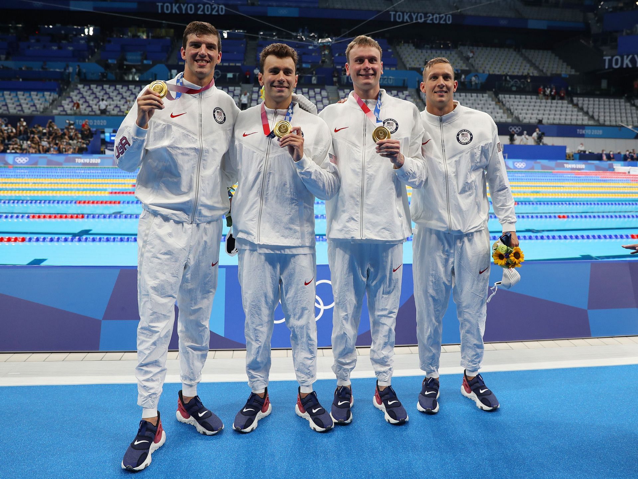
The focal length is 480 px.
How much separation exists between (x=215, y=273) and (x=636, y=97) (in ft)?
96.4

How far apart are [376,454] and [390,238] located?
111 cm

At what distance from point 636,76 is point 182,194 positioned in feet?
101

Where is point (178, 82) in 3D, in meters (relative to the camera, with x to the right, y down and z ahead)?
(-0.73, -0.82, 2.52)

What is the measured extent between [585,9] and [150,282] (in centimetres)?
3445

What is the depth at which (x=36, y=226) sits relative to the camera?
7420mm

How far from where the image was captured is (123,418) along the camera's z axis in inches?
107

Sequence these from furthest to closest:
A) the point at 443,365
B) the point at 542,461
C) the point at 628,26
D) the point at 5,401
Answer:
the point at 628,26 → the point at 443,365 → the point at 5,401 → the point at 542,461

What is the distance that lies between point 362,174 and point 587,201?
9.22 m

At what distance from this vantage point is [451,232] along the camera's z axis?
2.84 metres

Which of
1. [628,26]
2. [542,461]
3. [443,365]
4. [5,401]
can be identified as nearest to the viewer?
[542,461]

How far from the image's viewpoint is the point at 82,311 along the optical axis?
11.5 feet

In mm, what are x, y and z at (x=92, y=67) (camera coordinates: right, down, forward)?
(-10934, -8298, 23300)

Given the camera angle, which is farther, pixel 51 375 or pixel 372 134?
pixel 51 375

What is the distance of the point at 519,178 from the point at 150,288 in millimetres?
12424

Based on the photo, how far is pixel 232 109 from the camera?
2.67 metres

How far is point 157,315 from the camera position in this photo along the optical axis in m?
2.42

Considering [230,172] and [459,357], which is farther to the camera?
[459,357]

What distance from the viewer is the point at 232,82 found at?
846 inches

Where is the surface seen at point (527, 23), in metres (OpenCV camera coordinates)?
(12.27, -12.66, 28.31)

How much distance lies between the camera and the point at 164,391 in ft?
10.0

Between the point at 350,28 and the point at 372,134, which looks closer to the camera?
the point at 372,134

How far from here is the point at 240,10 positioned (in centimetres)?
2597
